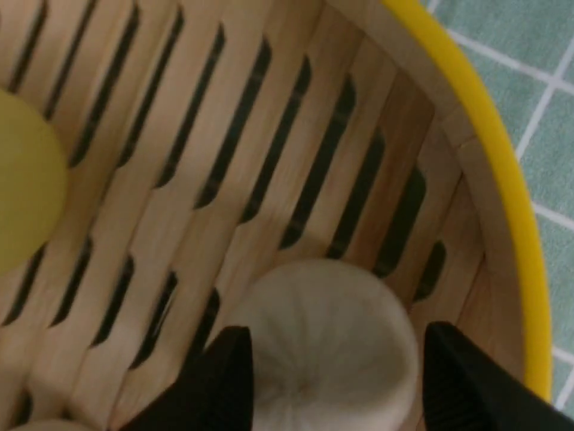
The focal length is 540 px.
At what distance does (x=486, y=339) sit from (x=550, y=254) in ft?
0.143

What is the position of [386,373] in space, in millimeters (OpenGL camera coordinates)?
(25, -39, -132)

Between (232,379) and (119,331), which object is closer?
(232,379)

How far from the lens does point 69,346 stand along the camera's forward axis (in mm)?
172

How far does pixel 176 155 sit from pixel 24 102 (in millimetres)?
48

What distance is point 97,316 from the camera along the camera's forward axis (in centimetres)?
17.1

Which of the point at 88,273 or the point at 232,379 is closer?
the point at 232,379

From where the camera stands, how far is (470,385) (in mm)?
86

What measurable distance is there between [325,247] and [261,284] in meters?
0.022

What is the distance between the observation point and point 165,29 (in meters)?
0.171

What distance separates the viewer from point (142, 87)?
0.171 metres

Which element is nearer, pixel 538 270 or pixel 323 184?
pixel 538 270

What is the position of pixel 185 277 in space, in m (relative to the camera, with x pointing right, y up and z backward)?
(-0.031, -0.019, -0.168)

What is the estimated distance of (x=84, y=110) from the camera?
17.3 centimetres

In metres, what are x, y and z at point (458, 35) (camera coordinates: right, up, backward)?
(0.058, 0.061, -0.183)

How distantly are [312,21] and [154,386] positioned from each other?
120 mm

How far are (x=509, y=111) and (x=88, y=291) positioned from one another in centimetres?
14.8

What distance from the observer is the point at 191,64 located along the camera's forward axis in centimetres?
16.9

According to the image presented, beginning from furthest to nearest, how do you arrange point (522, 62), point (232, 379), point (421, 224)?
point (522, 62)
point (421, 224)
point (232, 379)

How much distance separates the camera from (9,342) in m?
0.175

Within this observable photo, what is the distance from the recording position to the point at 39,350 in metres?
0.173

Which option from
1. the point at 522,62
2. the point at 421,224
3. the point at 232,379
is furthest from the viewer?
the point at 522,62
